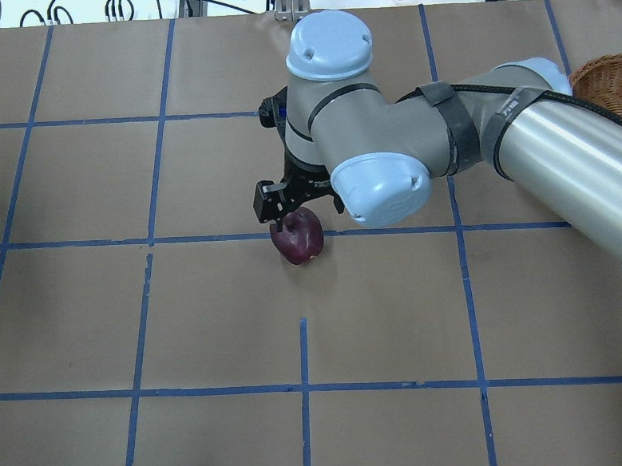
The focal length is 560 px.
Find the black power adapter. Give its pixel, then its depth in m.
(193, 0), 1.172 m
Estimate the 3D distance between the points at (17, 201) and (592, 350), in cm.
92.6
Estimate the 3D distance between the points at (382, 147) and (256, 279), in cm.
44.1
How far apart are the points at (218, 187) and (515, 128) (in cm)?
57.1
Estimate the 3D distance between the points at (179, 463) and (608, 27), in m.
1.04
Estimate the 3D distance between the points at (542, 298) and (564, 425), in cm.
17.9
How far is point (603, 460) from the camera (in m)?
0.73
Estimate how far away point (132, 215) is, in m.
0.91
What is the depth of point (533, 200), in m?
0.88
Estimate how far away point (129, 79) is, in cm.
103.7
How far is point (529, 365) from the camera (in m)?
0.78
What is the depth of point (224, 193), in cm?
92.1
